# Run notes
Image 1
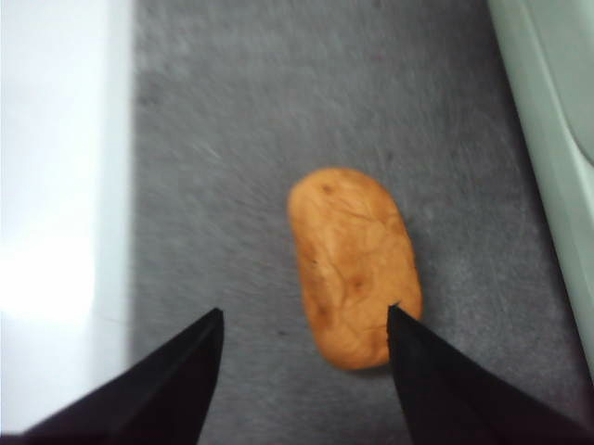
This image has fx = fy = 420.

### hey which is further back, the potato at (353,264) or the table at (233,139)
The table sits farther back.

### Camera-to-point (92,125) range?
Estimated at 232mm.

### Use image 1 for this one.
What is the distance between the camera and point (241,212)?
It's 222mm away.

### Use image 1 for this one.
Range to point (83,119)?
Estimated at 232mm.

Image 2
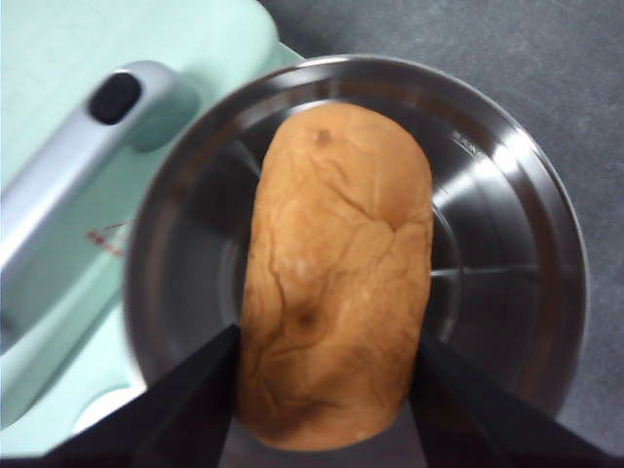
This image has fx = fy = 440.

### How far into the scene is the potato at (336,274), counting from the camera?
The camera is 98mm from the potato at (336,274).

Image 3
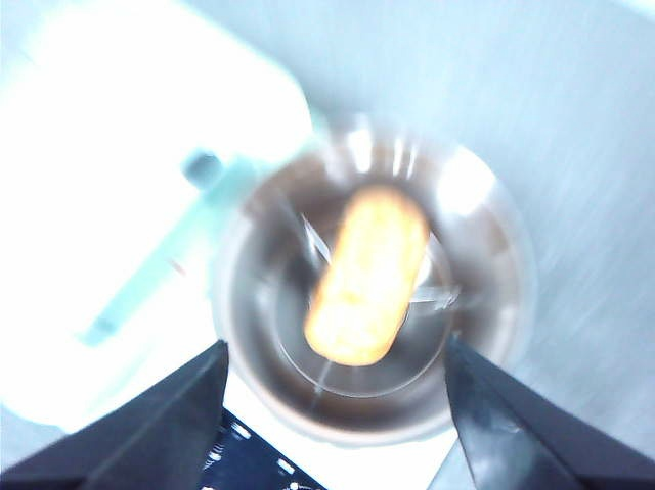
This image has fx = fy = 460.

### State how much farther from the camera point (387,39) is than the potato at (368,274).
195mm, approximately.

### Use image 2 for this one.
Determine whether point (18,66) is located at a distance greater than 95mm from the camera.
Yes.

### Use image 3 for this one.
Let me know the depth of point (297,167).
Around 224mm.

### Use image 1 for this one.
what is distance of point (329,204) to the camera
Point (329,204) sits about 179mm away.

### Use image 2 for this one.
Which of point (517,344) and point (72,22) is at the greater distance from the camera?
I think point (72,22).

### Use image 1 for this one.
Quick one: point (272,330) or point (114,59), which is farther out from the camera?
The more distant is point (114,59).

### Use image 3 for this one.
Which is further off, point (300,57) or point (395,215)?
That's point (300,57).

